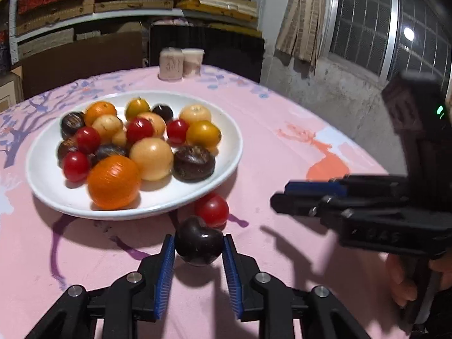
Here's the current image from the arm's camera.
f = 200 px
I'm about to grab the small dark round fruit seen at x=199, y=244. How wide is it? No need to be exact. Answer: Approx. 0.03 metres
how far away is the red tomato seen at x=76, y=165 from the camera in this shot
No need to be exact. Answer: Approx. 0.16 metres
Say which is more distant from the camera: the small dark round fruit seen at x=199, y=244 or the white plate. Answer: The white plate
